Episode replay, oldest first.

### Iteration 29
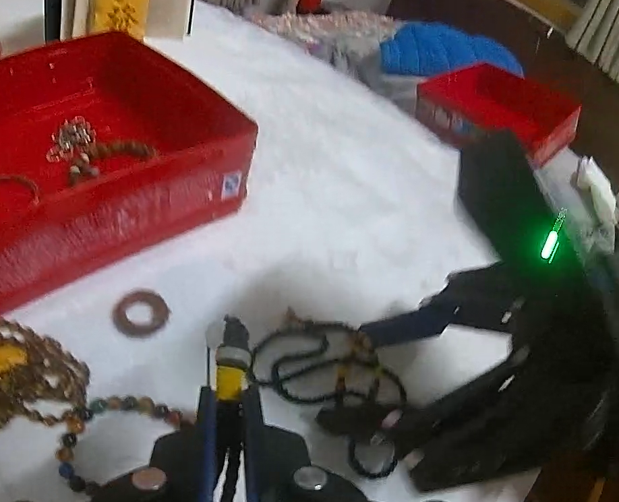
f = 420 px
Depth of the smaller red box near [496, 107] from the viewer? Approx. 73.6 centimetres.
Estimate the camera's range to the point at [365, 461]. Approx. 19.8 centimetres.
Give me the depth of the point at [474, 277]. Approx. 23.2 centimetres.

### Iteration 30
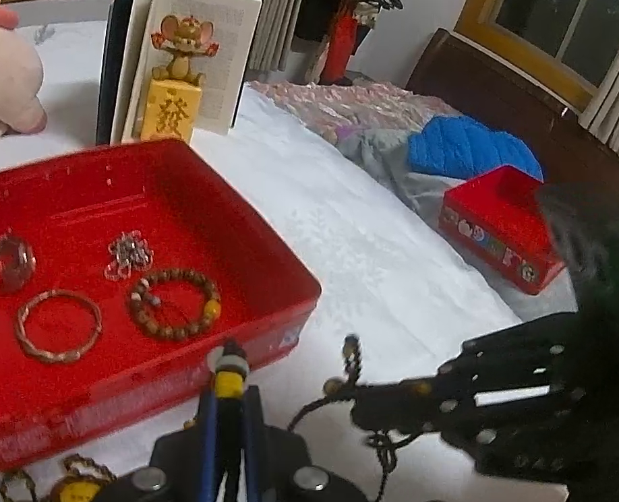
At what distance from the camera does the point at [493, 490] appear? Approx. 28.5 centimetres.
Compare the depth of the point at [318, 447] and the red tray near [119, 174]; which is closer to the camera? The point at [318, 447].
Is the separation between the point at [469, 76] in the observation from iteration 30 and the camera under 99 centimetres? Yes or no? No.
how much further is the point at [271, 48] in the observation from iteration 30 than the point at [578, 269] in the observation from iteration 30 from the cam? Approx. 202.5 centimetres.

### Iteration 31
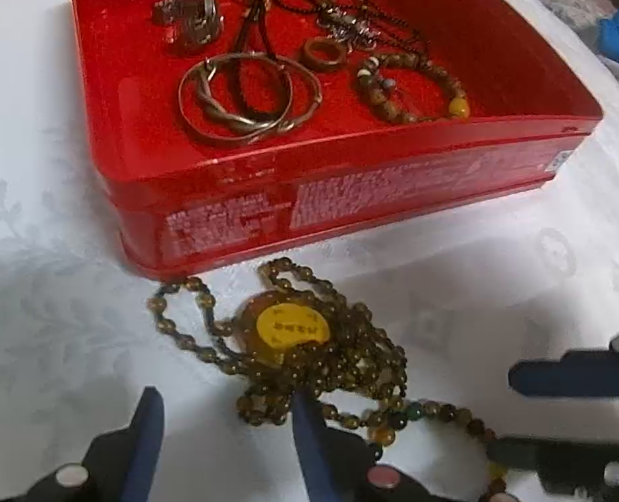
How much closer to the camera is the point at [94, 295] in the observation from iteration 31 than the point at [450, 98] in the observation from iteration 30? 235.1 centimetres.
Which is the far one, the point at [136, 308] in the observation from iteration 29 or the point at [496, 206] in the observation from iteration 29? The point at [136, 308] in the observation from iteration 29.
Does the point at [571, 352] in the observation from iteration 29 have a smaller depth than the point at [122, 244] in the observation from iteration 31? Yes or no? Yes.
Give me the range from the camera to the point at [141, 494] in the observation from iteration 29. Approx. 6.5 centimetres.
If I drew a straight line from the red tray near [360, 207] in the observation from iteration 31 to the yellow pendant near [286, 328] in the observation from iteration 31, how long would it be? Approx. 5.6 centimetres.
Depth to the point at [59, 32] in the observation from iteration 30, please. Approx. 83.8 centimetres.
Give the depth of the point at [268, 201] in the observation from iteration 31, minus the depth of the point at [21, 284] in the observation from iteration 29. -5.0 centimetres.
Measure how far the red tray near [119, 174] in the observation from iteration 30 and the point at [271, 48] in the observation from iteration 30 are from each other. Approx. 211.8 centimetres.
